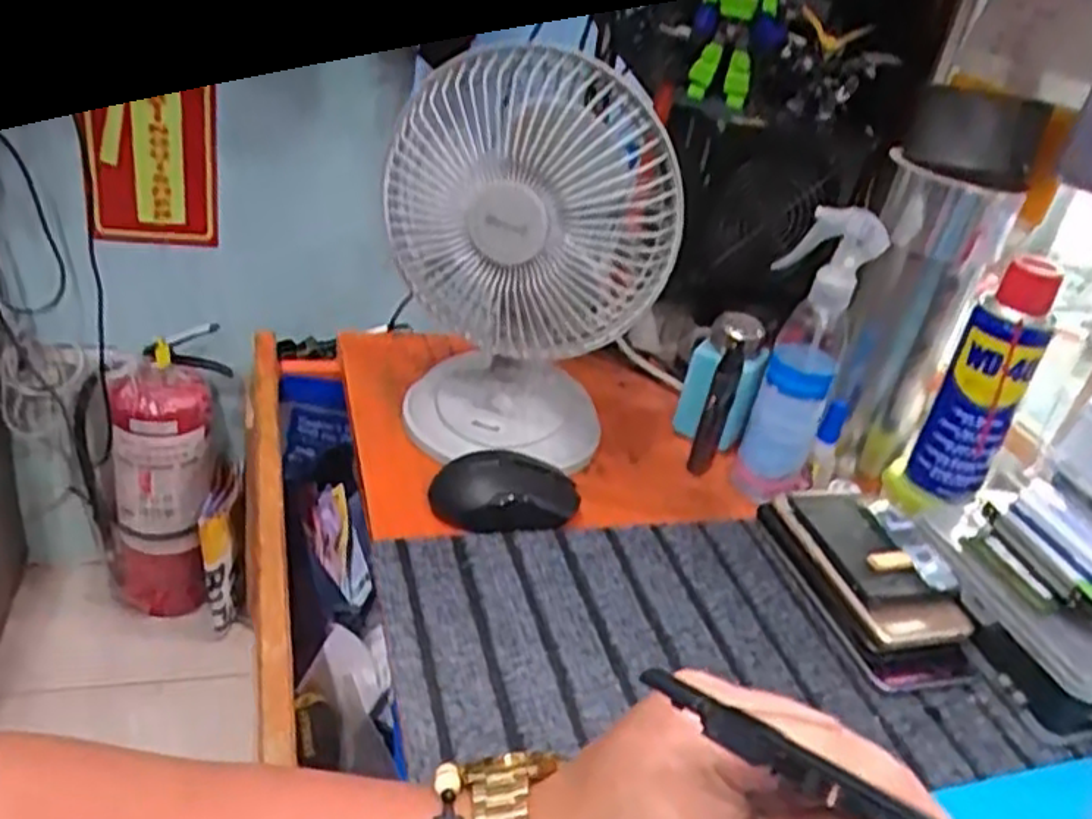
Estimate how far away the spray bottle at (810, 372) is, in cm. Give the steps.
Opposite edges: (848, 207), (748, 497)
Actual span ≈ 21.8 cm
Apparent span = √((848 − 748)² + (497 − 207)²) = 307 px
Focal length ≈ 890 px
Depth = focal length × actual span / apparent span = 890 × 21.8 / 307 = 63.2 cm
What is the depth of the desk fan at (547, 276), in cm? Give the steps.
Opposite edges: (537, 44), (540, 461)
Actual span ≈ 30.4 cm
Apparent span = √((540 − 537)² + (461 − 44)²) = 417 px
Depth = focal length × actual span / apparent span = 890 × 30.4 / 417 = 64.9 cm
